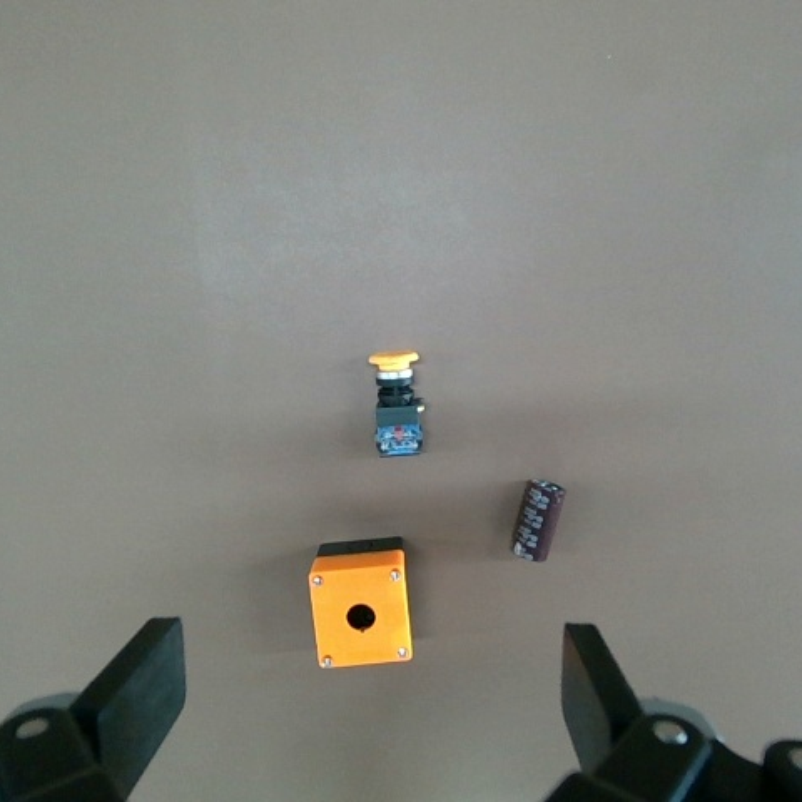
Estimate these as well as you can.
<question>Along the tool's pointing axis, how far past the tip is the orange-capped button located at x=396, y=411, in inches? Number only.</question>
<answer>13</answer>
